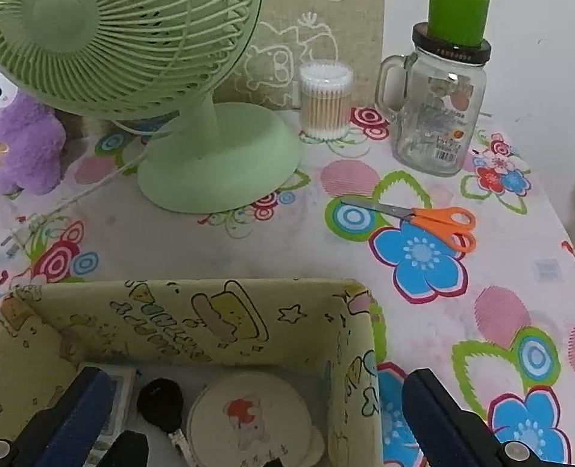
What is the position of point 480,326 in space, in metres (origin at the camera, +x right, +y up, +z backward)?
(0.147, -0.066, -0.246)

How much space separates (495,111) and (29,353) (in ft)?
1.935

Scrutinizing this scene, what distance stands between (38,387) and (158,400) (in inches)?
3.06

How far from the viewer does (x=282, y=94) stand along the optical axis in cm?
43.9

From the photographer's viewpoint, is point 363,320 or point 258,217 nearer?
point 363,320

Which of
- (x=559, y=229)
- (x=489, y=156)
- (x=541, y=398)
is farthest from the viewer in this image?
(x=489, y=156)

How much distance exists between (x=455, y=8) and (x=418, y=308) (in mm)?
238

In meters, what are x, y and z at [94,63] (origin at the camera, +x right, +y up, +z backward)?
(-0.110, 0.104, -0.182)

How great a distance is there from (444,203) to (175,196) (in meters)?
0.254

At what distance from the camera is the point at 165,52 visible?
18.3 centimetres

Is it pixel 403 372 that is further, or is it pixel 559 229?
pixel 559 229

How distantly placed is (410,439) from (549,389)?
12.0cm

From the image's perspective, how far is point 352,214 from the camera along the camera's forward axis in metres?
0.323

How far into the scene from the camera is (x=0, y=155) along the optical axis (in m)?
0.326

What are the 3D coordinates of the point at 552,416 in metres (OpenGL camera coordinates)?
(0.197, -0.124, -0.194)

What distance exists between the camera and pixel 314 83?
0.349m

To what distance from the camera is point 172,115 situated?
1.429ft

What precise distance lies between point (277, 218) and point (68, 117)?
1.109ft

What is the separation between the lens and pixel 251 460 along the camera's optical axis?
0.588 ft

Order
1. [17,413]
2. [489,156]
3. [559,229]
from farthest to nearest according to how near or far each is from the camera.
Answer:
[489,156] → [559,229] → [17,413]

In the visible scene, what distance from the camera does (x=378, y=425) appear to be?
0.405 feet

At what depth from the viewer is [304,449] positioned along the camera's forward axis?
18.7cm

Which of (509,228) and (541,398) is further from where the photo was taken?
(509,228)
